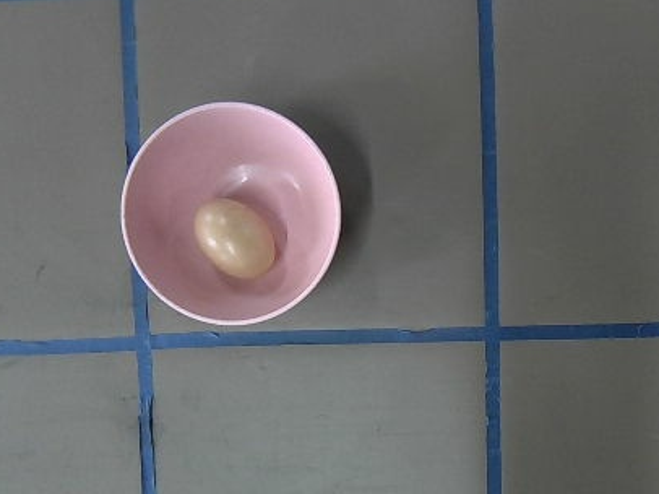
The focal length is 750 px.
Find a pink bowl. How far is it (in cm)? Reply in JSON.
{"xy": [172, 247], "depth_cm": 49.3}
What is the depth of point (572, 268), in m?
0.505
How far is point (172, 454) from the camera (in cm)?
52.2
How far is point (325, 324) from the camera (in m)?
0.513
